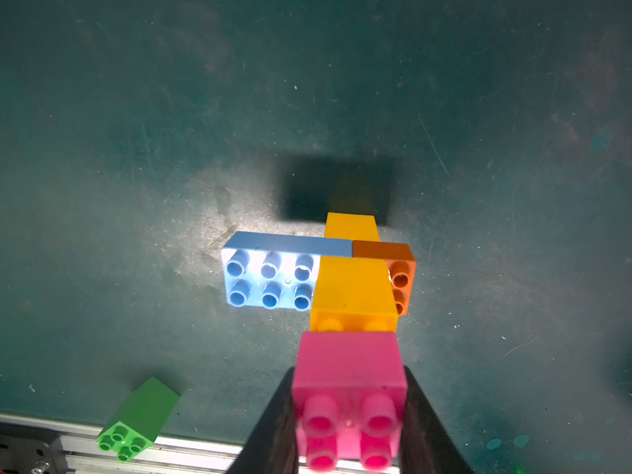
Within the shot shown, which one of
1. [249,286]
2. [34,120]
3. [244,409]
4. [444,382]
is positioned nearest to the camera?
[249,286]

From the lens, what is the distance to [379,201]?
0.177 meters

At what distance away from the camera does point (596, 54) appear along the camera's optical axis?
0.134 metres

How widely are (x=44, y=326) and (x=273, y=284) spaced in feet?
0.762

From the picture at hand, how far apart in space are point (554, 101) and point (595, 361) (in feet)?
0.721

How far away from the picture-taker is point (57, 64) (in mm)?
165

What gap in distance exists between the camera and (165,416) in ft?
0.812

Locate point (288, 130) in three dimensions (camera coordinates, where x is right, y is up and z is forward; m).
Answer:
(-0.016, 0.062, 0.166)

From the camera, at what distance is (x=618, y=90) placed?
13.9 cm

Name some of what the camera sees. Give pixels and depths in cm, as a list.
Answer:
- blue bar [270,279]: 13.0 cm
- loose green brick [137,419]: 23.3 cm
- pink brick [350,369]: 7.6 cm
- orange brick [401,279]: 12.9 cm

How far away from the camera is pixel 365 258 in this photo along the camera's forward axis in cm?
12.4

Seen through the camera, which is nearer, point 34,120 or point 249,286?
point 249,286

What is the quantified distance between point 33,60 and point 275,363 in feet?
0.805

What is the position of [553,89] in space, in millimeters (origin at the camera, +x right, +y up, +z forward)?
(141, 81, 143)

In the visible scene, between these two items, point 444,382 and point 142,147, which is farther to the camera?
point 444,382

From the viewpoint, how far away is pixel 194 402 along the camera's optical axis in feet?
0.878

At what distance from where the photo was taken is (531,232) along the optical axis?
0.576 feet

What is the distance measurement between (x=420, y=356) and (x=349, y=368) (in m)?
0.182
